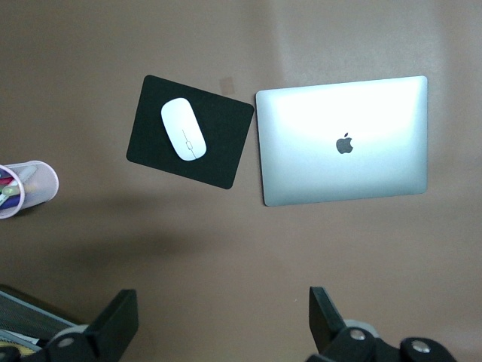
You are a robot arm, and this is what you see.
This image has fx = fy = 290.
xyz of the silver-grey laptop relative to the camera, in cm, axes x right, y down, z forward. (18.4, -7.7, 52.6)
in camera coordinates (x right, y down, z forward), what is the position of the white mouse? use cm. (-11.2, -11.1, 51.2)
